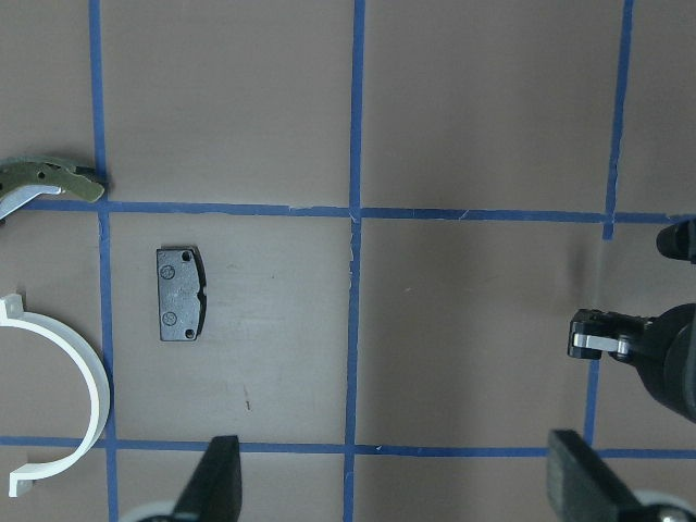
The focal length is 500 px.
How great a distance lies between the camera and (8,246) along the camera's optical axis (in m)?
0.482

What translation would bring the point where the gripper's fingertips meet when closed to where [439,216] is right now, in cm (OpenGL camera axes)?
(7.2, 10.1, -32.0)

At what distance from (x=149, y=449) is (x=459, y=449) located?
0.314 m

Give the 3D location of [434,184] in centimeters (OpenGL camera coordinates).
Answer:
(7.9, 7.4, -47.6)

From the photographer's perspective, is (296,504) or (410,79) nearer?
(410,79)

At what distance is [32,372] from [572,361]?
1.758 ft

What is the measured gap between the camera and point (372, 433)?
50.9 cm

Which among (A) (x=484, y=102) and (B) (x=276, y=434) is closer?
(A) (x=484, y=102)

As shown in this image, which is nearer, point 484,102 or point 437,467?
point 484,102

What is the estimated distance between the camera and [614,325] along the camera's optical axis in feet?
1.243

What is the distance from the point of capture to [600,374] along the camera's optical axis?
19.76 inches

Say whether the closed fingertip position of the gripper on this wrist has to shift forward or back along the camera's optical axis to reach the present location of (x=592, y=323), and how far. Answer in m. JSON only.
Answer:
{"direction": "forward", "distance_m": 0.227}

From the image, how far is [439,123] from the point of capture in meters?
0.469

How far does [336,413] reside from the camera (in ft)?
1.660

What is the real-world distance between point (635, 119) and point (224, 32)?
38.7cm

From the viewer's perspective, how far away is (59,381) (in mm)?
500

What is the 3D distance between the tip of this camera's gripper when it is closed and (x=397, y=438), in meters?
0.371

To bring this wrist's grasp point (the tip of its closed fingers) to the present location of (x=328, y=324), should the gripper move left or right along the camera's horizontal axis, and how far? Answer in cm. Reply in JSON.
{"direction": "left", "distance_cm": 3.4}

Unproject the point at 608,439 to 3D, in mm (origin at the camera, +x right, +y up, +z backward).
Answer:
(261, -180, -511)

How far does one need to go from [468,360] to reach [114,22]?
45.8 centimetres

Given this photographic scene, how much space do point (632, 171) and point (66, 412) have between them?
600 mm

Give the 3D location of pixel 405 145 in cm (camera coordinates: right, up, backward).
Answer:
(5.1, 11.0, -47.1)

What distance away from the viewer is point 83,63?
1.509 feet

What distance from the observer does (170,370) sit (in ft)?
1.638

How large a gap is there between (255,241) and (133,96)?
17.3 centimetres
